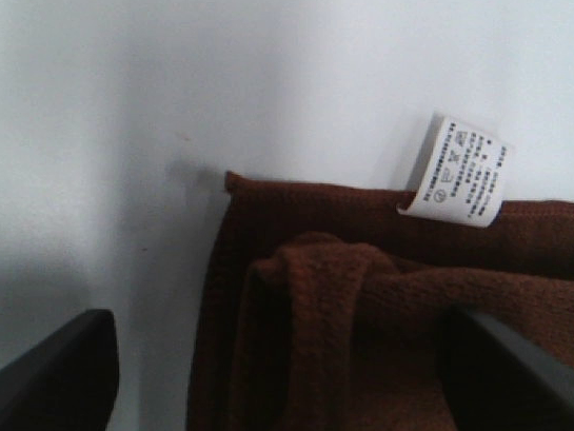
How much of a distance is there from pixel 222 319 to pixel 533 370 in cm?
7.7

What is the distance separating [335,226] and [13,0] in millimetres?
99

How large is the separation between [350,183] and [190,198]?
0.153ft

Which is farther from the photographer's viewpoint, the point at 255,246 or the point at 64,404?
the point at 255,246

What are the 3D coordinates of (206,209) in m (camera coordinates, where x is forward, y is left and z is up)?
(0.141, 0.022, 0.002)

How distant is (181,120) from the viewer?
13.7cm

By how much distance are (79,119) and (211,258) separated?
49mm

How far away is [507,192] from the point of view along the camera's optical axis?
0.17 metres

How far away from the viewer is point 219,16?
0.14 metres

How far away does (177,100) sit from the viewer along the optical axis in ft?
0.45

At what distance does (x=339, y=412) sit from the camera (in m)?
0.10

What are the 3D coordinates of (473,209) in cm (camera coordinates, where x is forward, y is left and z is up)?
(16.0, -5.7, 0.2)

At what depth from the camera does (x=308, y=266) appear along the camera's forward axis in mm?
109

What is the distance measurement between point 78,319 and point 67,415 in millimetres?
20

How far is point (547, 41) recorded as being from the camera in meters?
0.17

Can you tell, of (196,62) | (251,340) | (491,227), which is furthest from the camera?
(491,227)

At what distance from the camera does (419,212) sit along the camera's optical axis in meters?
0.16

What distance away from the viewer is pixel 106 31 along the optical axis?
12.9 centimetres

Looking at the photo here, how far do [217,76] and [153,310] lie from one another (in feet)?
0.21

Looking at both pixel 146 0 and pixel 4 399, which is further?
pixel 146 0

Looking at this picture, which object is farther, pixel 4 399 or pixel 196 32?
pixel 196 32

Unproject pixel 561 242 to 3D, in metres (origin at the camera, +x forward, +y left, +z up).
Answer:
(0.173, -0.090, -0.009)

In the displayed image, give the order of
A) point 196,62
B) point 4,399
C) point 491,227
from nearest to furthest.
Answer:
point 4,399 < point 196,62 < point 491,227
